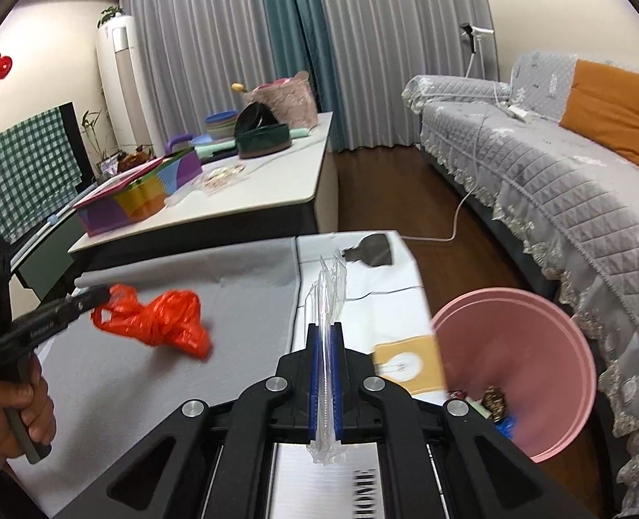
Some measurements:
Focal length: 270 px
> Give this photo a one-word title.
Tidying
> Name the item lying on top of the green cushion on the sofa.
The cushion is orange, with nothing on it.
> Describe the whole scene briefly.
A black gripper holds a crinkled clear plastic item above a table covered with a grey cloth and white sheets, in what looks like a living room. A hand grips a black handle at the left, and an open tub stands on the wooden floor to the right. Behind are a cluttered coffee table, a sofa with a quilted cover, a tall white appliance and long curtains.
> distance from camera to the spot at (320, 69)? Round it. Tell me briefly.
Roughly 165 centimetres from the viewpoint.
